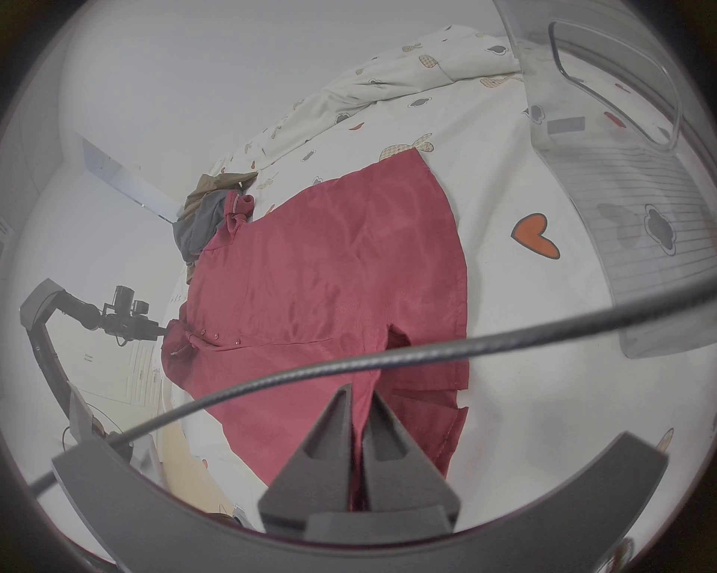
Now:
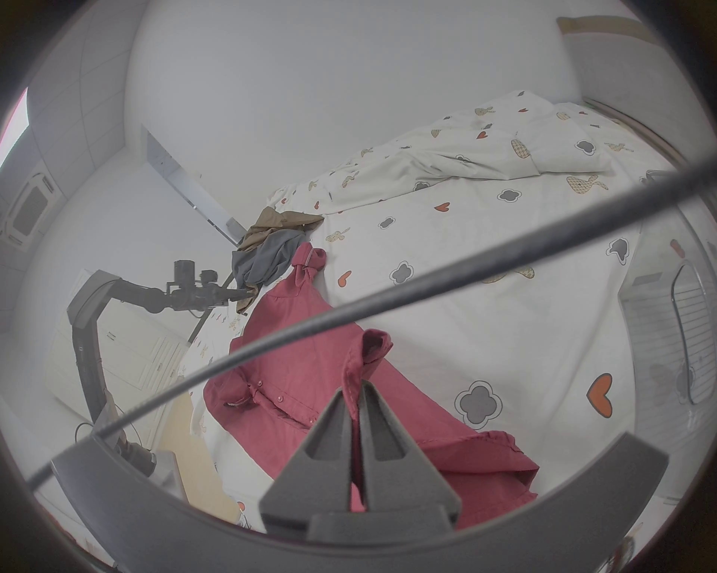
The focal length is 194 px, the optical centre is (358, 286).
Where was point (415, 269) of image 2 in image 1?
[325, 180]
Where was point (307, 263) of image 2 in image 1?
[235, 210]
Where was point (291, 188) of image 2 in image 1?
[228, 156]
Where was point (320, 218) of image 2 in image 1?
[255, 174]
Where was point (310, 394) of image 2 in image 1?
[237, 320]
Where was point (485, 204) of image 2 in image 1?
[395, 114]
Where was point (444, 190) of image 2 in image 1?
[362, 115]
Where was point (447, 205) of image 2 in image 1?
[362, 124]
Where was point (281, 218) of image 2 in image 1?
[214, 180]
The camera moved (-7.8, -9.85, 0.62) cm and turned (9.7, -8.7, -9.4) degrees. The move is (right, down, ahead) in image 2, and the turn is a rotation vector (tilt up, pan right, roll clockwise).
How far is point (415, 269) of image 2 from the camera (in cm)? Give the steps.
Match in image 1: (325, 180)
Lens distortion: too large to triangulate
Estimated depth ≈ 32.1 cm
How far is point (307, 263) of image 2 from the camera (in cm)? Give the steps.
Match in image 1: (235, 210)
Lens distortion: too large to triangulate
Estimated depth ≈ 46.6 cm
